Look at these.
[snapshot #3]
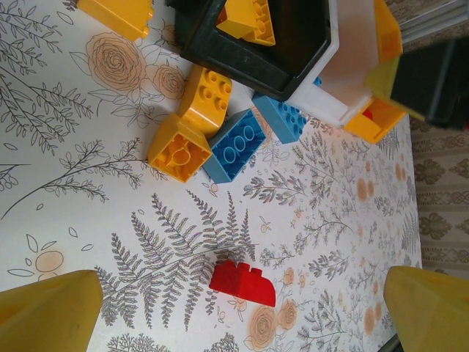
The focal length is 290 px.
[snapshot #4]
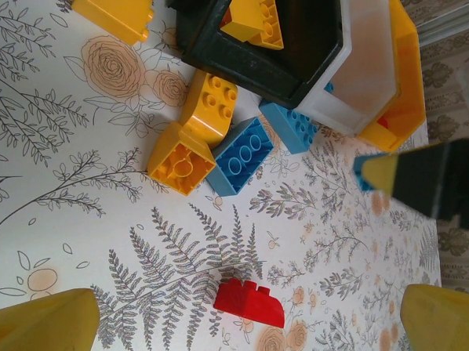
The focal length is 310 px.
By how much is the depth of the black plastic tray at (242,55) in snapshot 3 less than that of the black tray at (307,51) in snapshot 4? 4.2 centimetres
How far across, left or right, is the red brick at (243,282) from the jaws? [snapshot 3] 0.3 centimetres to the right
